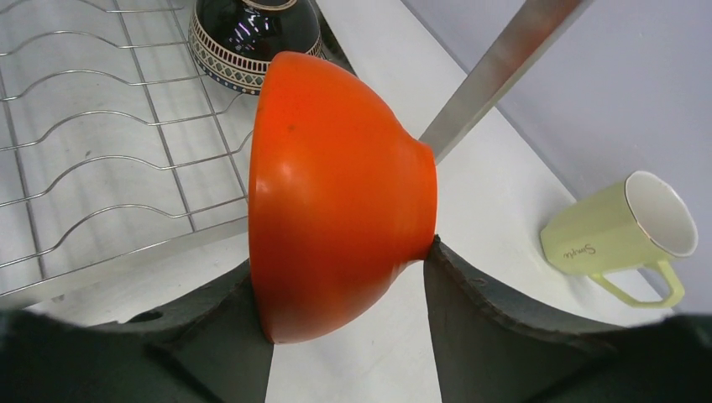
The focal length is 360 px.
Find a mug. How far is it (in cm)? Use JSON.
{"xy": [626, 230], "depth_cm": 30.6}
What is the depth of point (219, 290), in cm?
9.3
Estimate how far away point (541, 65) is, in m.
0.437
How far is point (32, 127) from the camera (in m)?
0.280
